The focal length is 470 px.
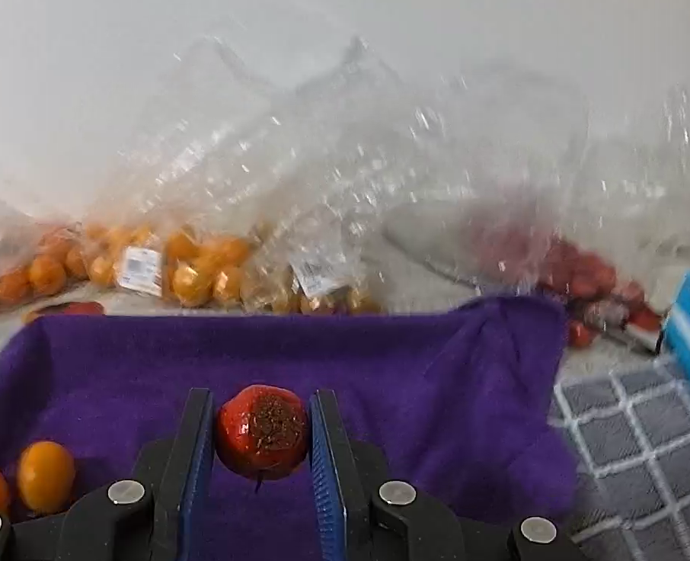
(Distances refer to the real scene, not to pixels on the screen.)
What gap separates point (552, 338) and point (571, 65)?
272 mm

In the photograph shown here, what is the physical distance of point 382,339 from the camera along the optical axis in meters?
0.295

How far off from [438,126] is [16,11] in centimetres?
45.2

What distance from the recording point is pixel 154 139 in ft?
1.184

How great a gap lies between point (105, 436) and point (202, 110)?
0.258 meters

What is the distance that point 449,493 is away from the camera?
21.8 centimetres

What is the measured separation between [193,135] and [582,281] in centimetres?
33.5

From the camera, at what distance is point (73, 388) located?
0.932 ft

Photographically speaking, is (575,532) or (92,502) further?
(575,532)

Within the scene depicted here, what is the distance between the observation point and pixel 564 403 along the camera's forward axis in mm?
267

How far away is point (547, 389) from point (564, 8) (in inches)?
13.47

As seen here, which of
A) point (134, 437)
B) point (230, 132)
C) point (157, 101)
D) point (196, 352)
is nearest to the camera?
point (134, 437)

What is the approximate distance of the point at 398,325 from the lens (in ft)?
0.966

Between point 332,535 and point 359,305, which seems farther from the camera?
point 359,305

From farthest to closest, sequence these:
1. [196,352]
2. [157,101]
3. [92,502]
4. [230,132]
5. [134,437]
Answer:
[230,132], [157,101], [196,352], [134,437], [92,502]

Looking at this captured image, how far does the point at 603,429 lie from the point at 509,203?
15.3 cm

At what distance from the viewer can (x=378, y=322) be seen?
0.296 metres

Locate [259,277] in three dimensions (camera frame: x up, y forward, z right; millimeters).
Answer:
(2, 362, -67)

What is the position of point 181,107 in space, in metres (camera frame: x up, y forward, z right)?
(0.140, 0.343, -0.127)

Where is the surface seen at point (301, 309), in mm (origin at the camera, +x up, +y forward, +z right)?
(-22, 345, -32)

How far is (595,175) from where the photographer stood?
15.05 inches

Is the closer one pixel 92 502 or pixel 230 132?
pixel 92 502

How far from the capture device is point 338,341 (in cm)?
29.8
